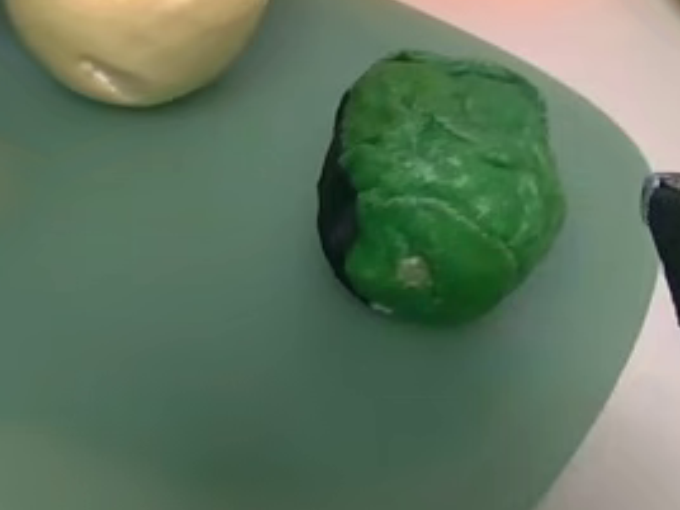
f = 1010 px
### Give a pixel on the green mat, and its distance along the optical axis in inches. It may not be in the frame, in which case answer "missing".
[138, 371], 8 in

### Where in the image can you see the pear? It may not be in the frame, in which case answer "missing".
missing

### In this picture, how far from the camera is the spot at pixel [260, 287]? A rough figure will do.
Maybe 9 in.

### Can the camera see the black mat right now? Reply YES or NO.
NO.

